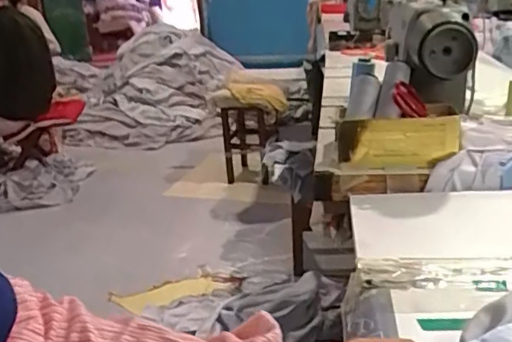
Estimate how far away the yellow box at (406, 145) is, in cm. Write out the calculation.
Opposite edges: (338, 147), (460, 141)
Physical size ≈ 18.0 cm
Size in the image = √((460 − 338)² + (147 − 141)²) = 122 px
Focal length ≈ 570 px
Depth = focal length × physical size ÷ size in the image = 570 × 18.0 ÷ 122 = 84.1 cm
